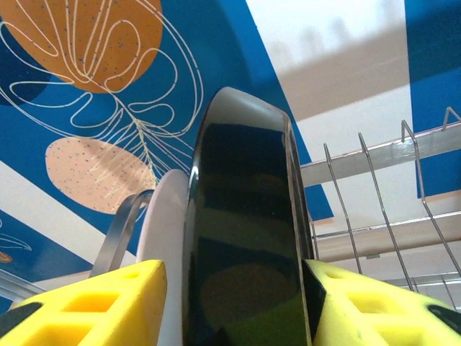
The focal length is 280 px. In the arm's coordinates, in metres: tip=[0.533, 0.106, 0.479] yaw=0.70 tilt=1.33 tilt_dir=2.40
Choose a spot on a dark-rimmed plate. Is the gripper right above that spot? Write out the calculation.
Dark-rimmed plate: at (241, 180)
Spot straight below the gripper: (233, 274)
Error right in the picture ≈ 0.014 m
Error up in the picture ≈ 0.017 m
Picture right, in the arm's axes = (cos(yaw), sin(yaw)) = (cos(0.70), sin(0.70)) = (0.765, 0.644)
Picture up, in the arm's axes = (-sin(yaw), cos(yaw)) = (-0.644, 0.765)
Move = error right × picture right + error up × picture up = 0.014 × (0.765, 0.644) + 0.017 × (-0.644, 0.765) = (0.000, 0.022) m
Target = tip + move = (0.533, 0.106) + (0.000, 0.022) = (0.533, 0.128) m
Distance to move = √(0.000² + 0.022²) = 0.022 m
Lined up (within 0.02 m)? 0.022 ≥ 0.02, so no
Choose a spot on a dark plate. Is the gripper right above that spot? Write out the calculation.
Dark plate: at (245, 238)
Spot straight below the gripper: (233, 274)
Error right in the picture ≈ 0.012 m
Error up in the picture ≈ 0.000 m
Picture right, in the arm's axes = (cos(yaw), sin(yaw)) = (cos(0.70), sin(0.70)) = (0.765, 0.644)
Picture up, in the arm's axes = (-sin(yaw), cos(yaw)) = (-0.644, 0.765)
Move = error right × picture right + error up × picture up = 0.012 × (0.765, 0.644) + 0.000 × (-0.644, 0.765) = (0.009, 0.008) m
Target = tip + move = (0.533, 0.106) + (0.009, 0.008) = (0.542, 0.114) m
Distance to move = √(0.009² + 0.008²) = 0.012 m
Lined up (within 0.02 m)? 0.012 < 0.02, so yes
